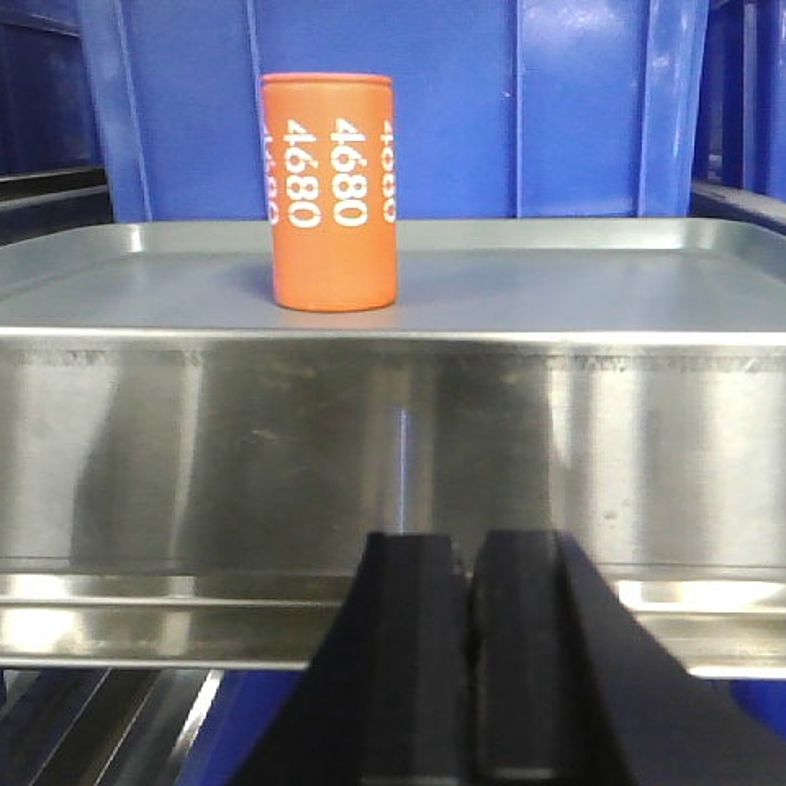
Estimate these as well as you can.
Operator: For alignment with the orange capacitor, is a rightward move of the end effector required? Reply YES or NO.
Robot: NO
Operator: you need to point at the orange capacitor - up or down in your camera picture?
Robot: up
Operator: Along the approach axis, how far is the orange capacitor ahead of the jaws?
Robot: roughly 7.0 inches
